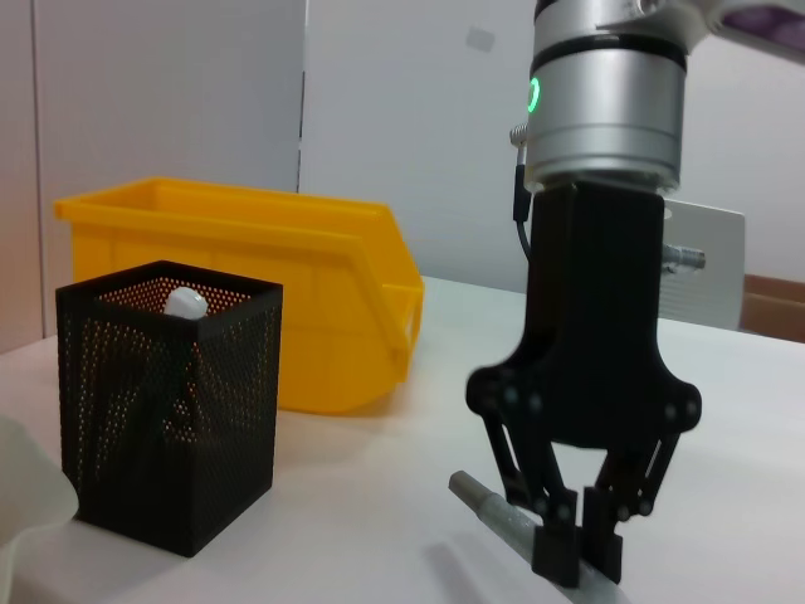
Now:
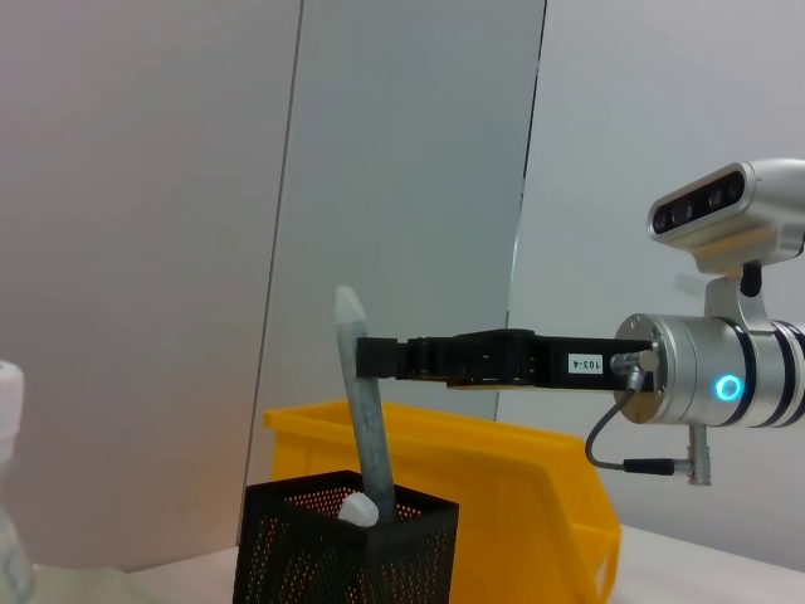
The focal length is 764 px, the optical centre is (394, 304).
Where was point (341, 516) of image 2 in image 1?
[168, 311]
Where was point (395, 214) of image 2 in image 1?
out of view
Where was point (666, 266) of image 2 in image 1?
[459, 20]
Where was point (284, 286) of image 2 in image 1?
[52, 54]
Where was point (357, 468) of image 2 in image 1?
[171, 256]
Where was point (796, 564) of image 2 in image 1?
hidden
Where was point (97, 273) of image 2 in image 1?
out of view
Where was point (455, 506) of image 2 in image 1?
[279, 287]
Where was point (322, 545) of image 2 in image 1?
[151, 340]
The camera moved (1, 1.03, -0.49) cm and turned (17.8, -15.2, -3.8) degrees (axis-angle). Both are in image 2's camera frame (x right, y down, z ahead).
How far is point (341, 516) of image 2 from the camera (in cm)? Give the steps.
In image 1: (168, 311)
Lens distortion: small
Corrected for the turn = (168, 311) rotated by (-17.8, 15.2, 3.8) degrees = (365, 544)
Disparity in y = 544 - 516 = 28 px
Pixels from centre = 544 - 304 = 240 px
Depth = (focal length · move down - pixels from centre · move ahead) / disparity = (764 · 1.03 - 240 · (-0.49)) / 28 = (786.92 - (-117.6)) / 28 = 904.52 / 28 = 32.3 cm
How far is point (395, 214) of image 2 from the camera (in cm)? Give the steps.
In image 1: out of view, so can't triangulate
Estimated depth ≈ 73.5 cm
